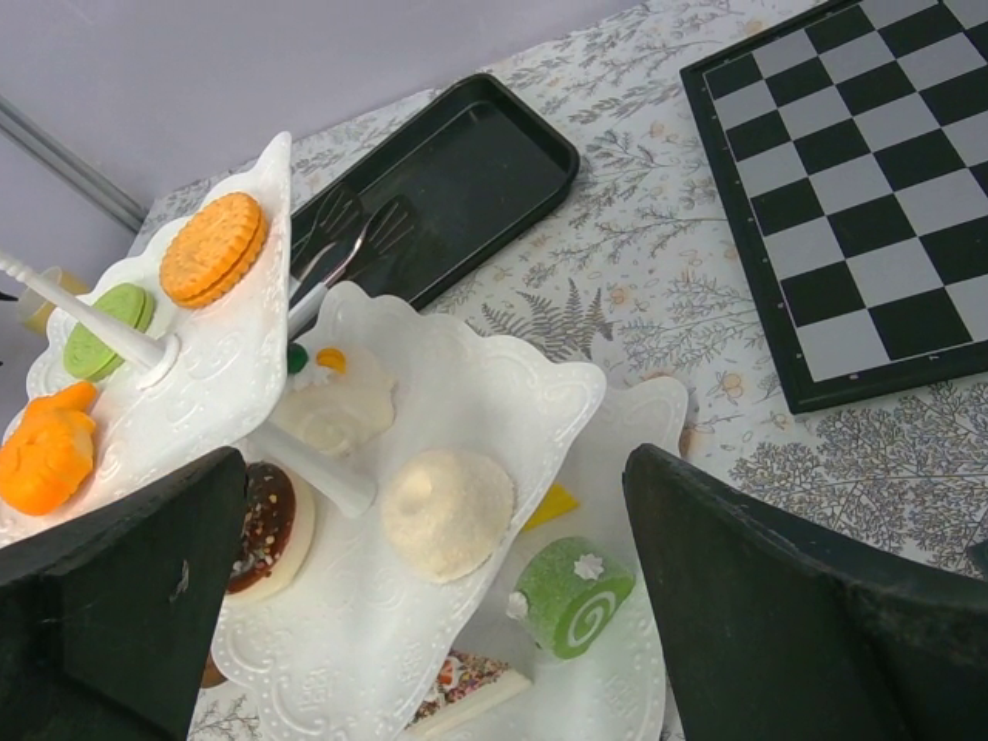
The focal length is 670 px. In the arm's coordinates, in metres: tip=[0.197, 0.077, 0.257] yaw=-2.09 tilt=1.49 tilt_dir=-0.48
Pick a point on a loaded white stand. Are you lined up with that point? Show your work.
Loaded white stand: pixel (488, 385)
Where the gripper would land if it went straight down: (697, 661)
Gap right in the image ≈ -0.040 m
Gap up in the image ≈ 0.099 m
Image right, in the arm's axes = (cos(yaw), sin(yaw)) = (cos(-2.09), sin(-2.09)) = (-0.496, -0.868)
Image up, in the arm's axes = (-sin(yaw), cos(yaw)) = (0.868, -0.496)
Move = gap right · image right + gap up · image up = -0.040 · (-0.496, -0.868) + 0.099 · (0.868, -0.496) = (0.106, -0.014) m
Target = tip + move = (0.197, 0.077) + (0.106, -0.014) = (0.303, 0.063) m
Distance to move = √(0.106² + (-0.014)²) = 0.107 m
Lined up (within 0.02 m)? 0.107 ≥ 0.02, so no
